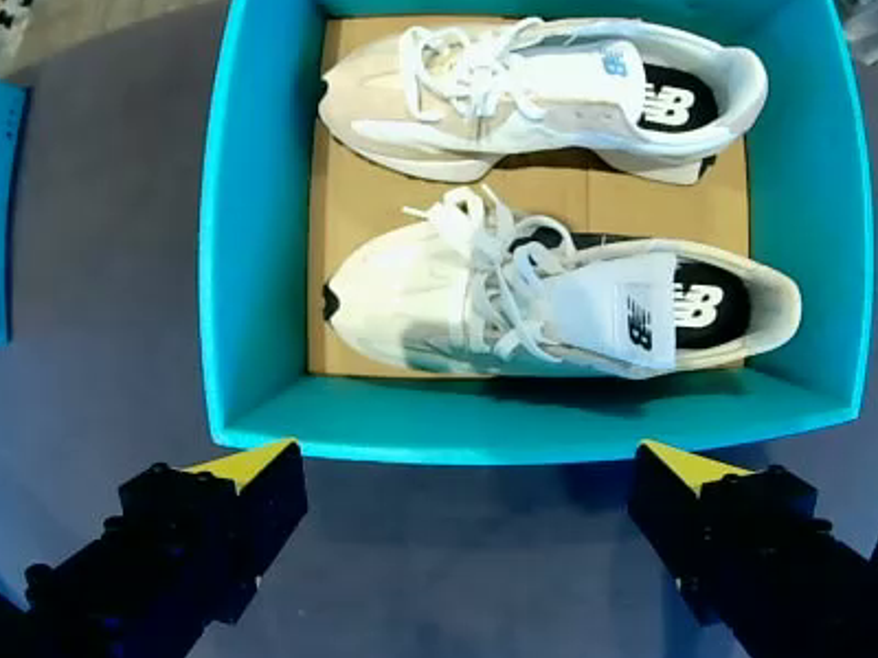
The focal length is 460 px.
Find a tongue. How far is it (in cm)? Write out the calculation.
Pixel: (611, 305)
Edges: (611, 259), (611, 358)
Span in the image = 358 − 259 = 99 px
Physical span ≈ 4.7 cm
Distance from the camera = focal length × physical span / span in the image = 460 × 4.7 / 99 = 21.8 cm
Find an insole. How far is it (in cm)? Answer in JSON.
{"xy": [681, 104], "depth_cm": 28.8}
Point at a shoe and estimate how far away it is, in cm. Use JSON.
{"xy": [431, 104], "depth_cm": 25.5}
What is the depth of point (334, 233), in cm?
33.4
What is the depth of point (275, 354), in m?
0.274
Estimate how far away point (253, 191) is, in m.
0.237
